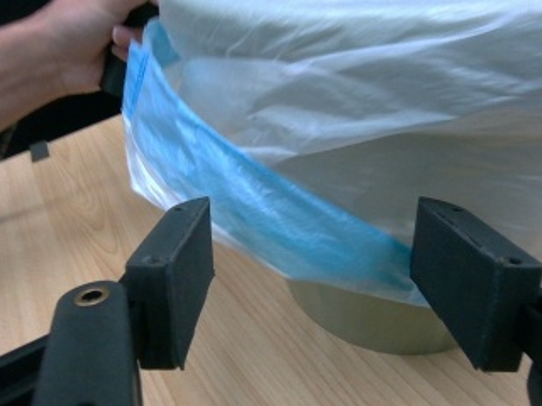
Tell me the distance from the camera to the blue hem near (278, 222). I need it in cm. Don't use digits. -> Fourteen centimetres
What depth would a depth sensor at the camera report for pixel (87, 82)? I need it in cm. Don't use digits. -> Twenty-nine centimetres
camera-to-pixel (112, 276) minus camera-to-pixel (126, 283)? I need it in cm. Don't use digits. -> Twenty-three centimetres
Is pixel (199, 374) nearer than 9.3 centimetres to the camera or not? -> No
Which of these two is further from the camera: pixel (199, 378), pixel (161, 347)? -> Pixel (199, 378)
Depth of pixel (466, 48) from the viewer? I need it in cm. Don't use digits. -> Eight centimetres
Taking depth into account, what's the distance between the blue hem near (278, 222) and pixel (87, 82)? I need it in cm. Don't use digits. -> Twenty-three centimetres
